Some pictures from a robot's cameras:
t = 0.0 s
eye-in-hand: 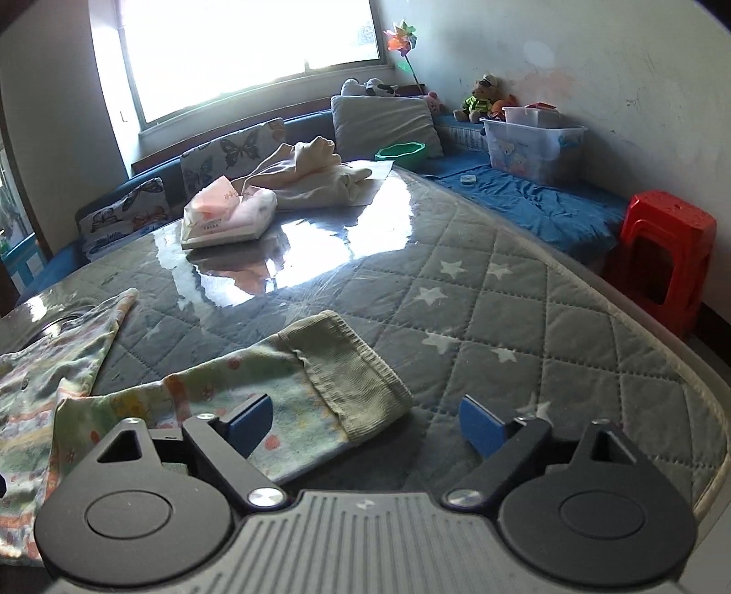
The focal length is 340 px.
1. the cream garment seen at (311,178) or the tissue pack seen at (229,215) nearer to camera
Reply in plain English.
The tissue pack, by the look of it.
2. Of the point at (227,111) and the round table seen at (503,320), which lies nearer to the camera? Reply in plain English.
The round table seen at (503,320) is closer.
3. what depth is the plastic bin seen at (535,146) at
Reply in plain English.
That's 113.0 cm.
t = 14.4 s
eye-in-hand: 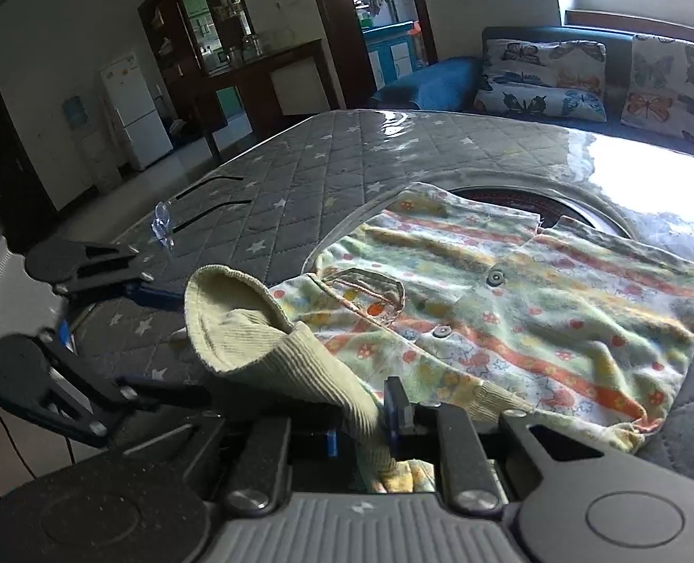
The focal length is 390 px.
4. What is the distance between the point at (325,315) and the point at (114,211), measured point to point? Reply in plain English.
About 374.7 cm apart.
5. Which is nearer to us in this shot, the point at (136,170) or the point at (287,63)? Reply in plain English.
The point at (287,63) is nearer.
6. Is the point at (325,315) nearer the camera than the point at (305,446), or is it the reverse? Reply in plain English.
The point at (305,446) sits closer.
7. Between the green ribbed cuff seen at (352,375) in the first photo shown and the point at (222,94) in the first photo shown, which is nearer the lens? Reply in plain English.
I'd say the green ribbed cuff seen at (352,375) in the first photo shown.
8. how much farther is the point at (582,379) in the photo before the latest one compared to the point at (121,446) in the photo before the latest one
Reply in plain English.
Estimated 9.6 cm.
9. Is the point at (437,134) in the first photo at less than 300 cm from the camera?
yes
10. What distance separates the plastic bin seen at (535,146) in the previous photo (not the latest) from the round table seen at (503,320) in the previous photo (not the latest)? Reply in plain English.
It comes to 129.7 cm.
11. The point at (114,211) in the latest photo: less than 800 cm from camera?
yes
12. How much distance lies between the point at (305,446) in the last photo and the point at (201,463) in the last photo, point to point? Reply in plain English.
Around 2.8 cm, point to point.
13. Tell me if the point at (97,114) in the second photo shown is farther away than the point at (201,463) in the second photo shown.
yes
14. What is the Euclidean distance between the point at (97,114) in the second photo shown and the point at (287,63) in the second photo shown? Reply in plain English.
It comes to 279.9 cm.
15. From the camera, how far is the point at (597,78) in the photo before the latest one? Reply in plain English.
88.2 cm from the camera.
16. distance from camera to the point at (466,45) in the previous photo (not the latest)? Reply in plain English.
Somewhere near 145.9 cm.
